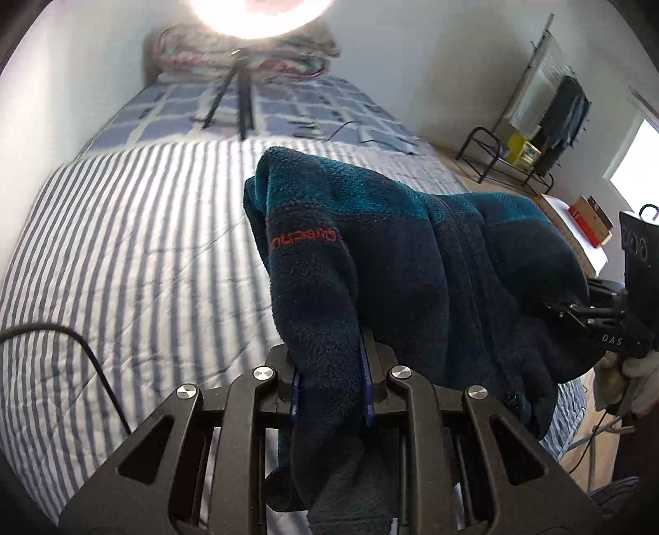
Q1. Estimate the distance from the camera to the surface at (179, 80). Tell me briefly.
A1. About 662 millimeters.

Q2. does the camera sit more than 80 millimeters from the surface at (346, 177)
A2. yes

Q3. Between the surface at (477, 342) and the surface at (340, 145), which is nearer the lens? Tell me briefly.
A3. It's the surface at (477, 342).

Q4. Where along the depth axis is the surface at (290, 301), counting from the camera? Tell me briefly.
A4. About 100 millimeters from the camera.

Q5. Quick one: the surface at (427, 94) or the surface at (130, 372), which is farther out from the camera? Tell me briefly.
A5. It's the surface at (427, 94).

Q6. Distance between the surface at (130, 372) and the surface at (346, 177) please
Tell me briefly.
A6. Close to 260 millimeters.

